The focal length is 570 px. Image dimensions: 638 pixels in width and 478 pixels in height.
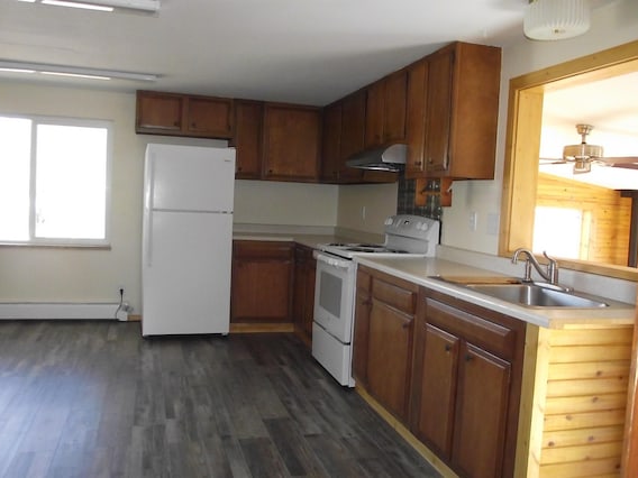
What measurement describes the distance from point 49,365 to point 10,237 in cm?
185

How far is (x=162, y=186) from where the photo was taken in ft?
15.3

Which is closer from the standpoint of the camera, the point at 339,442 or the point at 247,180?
the point at 339,442

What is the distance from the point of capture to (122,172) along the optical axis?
5.36 m

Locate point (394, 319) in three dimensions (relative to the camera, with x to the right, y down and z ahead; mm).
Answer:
(414, 439, 3105)

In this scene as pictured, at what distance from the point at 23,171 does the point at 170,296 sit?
1913 mm

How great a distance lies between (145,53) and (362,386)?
2.62 meters

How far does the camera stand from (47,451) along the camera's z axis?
263 cm

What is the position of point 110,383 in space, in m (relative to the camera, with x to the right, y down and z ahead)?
(-1.35, 0.93, 3.63)

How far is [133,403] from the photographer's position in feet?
10.8

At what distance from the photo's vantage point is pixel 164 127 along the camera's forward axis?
513 centimetres

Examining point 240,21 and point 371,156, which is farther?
point 371,156

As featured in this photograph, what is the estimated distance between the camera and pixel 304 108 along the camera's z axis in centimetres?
551

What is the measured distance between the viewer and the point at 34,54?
3.93 m

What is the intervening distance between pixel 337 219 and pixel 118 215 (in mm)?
2193

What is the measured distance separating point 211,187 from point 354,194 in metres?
1.45

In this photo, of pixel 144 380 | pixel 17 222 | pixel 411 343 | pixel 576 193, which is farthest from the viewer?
pixel 576 193

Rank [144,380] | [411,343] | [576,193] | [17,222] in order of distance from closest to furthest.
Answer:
[411,343] → [144,380] → [17,222] → [576,193]

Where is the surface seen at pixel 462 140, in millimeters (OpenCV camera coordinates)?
(806, -554, 3210)

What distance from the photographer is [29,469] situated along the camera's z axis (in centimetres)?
245

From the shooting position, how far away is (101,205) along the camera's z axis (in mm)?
5377

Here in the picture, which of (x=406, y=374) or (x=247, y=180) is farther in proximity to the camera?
(x=247, y=180)

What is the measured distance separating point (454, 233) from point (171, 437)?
2113mm
